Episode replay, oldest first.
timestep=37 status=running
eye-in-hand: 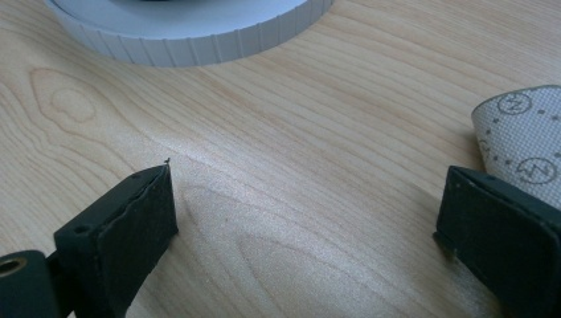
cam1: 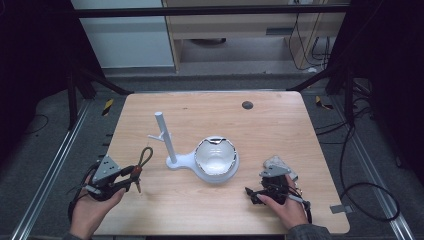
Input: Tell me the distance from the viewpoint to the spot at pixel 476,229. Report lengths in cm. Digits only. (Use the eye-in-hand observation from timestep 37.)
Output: 7
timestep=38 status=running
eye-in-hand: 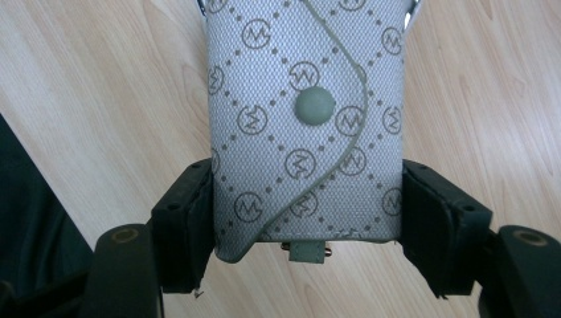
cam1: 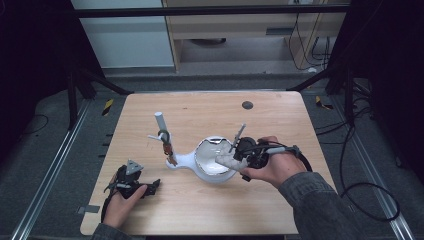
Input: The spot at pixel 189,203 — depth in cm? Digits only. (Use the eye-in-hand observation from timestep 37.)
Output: 10
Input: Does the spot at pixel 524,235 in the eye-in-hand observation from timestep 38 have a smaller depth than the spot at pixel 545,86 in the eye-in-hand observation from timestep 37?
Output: yes
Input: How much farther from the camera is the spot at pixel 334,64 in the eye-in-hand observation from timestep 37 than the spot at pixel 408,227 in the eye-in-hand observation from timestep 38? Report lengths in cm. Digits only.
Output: 5
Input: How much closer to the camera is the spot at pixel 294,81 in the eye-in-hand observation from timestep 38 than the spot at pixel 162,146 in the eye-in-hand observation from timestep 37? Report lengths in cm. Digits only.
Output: 3
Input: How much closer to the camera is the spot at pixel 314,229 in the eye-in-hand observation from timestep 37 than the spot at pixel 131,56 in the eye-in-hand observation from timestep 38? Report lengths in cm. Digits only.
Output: 12
